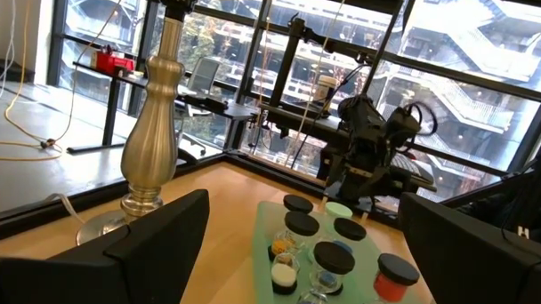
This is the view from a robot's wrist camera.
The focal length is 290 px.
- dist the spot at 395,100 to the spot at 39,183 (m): 3.27
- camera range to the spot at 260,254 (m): 0.43
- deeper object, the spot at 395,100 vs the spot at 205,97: spot at 395,100
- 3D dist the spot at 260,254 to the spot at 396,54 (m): 3.18
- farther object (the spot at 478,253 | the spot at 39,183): spot at 39,183
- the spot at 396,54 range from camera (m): 3.04
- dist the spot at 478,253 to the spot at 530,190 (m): 0.75
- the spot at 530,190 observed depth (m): 0.61
